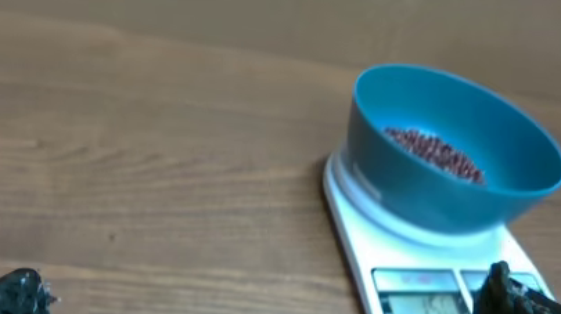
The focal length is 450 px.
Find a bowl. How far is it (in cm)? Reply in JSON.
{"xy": [409, 96], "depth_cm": 42.2}
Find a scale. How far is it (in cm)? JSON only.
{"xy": [419, 267], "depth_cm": 32.4}
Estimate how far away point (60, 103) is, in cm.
42.2
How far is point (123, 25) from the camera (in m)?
0.581
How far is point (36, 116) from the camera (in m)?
0.397
